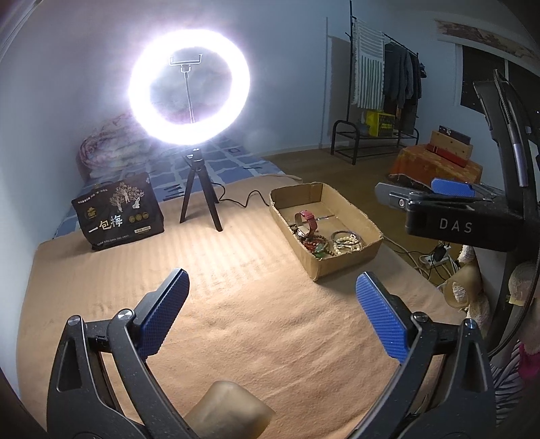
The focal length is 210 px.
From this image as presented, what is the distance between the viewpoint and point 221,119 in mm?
415

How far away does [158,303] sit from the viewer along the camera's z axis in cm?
7.9

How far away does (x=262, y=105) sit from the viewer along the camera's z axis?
5.619 ft

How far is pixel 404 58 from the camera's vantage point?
56.08 inches

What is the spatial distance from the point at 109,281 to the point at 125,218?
0.169 meters

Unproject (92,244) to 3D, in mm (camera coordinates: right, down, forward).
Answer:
(-482, 85, 406)

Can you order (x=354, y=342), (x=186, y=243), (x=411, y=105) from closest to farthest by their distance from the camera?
1. (x=354, y=342)
2. (x=186, y=243)
3. (x=411, y=105)

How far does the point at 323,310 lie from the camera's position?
32.0 centimetres

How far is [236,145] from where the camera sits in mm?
1216

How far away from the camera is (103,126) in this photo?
790 mm

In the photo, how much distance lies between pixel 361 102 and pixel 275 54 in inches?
36.69

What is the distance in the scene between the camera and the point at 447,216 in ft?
0.279

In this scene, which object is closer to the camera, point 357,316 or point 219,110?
point 357,316

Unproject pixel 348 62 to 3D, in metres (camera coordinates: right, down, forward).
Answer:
(0.894, -1.717, 1.806)

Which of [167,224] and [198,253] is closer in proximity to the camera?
[198,253]

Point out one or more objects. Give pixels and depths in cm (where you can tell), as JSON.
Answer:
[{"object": "tripod", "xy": [197, 160], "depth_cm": 46.4}, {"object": "red-strapped watch", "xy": [309, 220], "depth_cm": 43.2}, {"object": "black printed bag", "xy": [118, 213], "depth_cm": 42.9}, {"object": "shallow cardboard box", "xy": [338, 262], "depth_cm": 35.1}, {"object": "tape roll", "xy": [230, 409]}, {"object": "white bead bracelet", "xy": [349, 241]}]

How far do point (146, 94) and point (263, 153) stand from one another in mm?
1691

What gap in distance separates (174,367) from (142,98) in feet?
1.618
